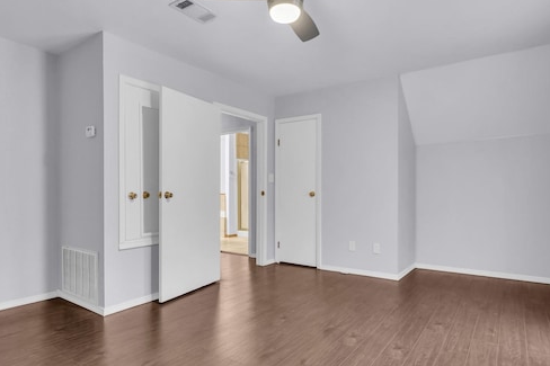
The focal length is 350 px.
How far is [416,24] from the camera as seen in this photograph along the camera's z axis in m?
2.77

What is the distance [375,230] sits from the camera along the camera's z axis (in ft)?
13.3

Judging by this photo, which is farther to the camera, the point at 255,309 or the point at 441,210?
the point at 441,210

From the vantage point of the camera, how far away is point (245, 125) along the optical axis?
554 cm

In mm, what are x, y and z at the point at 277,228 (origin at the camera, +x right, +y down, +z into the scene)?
(38, 625, 4800)

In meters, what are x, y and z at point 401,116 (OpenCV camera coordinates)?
(1.47, -0.77, 4.08)

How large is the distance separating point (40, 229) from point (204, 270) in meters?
1.58

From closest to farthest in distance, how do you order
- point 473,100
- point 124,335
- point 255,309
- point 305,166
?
point 124,335
point 255,309
point 473,100
point 305,166

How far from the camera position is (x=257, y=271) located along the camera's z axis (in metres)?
4.34

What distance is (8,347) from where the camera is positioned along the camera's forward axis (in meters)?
2.26

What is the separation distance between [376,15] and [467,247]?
10.0 ft

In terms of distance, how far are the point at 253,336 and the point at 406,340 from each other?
1.05 m

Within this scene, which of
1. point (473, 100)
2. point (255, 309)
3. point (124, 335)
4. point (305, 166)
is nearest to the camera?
point (124, 335)

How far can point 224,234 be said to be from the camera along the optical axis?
7742mm

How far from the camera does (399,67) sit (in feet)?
12.2

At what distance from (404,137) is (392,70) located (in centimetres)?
80

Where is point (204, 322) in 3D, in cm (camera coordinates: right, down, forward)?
(-54, 108, 267)

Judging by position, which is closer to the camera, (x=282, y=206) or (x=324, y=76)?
(x=324, y=76)

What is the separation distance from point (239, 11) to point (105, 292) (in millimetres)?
2443

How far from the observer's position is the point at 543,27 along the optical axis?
112 inches

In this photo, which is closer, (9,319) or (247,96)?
(9,319)

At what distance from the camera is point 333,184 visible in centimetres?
439

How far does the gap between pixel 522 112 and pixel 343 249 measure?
8.12 feet
